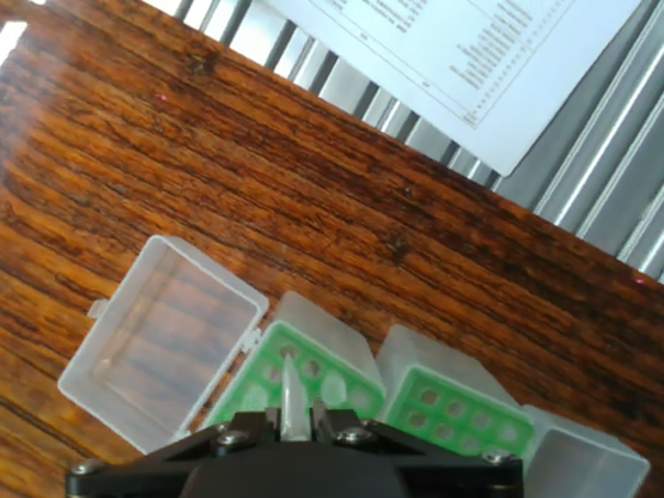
<question>How far is the point at column 463, row 211 from where the picture was taken? Reply in plain English.</question>
<answer>Somewhere near 20.5 inches.</answer>
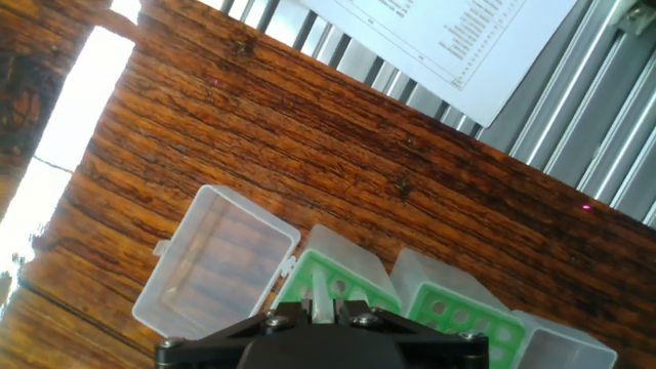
<question>How far is the point at column 55, row 209 from where the picture was taken? Reply in plain English.</question>
<answer>Somewhere near 19.1 inches.</answer>
